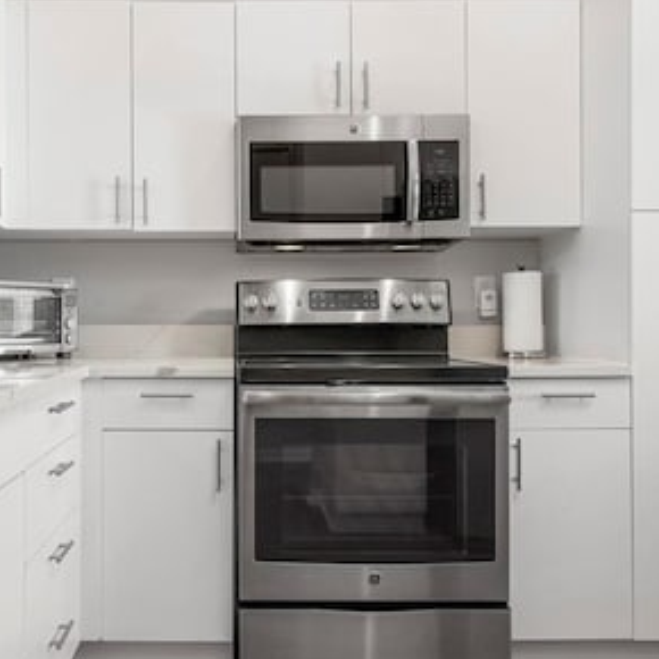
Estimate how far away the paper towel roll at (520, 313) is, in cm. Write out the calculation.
Opposite edges: (523, 269), (522, 358)
True size ≈ 28.9 cm
Size in pixels = √((523 - 522)² + (358 - 269)²) = 89 px
Focal length ≈ 880 px
Depth = focal length × true size / size in pixels = 880 × 28.9 / 89 = 285.8 cm
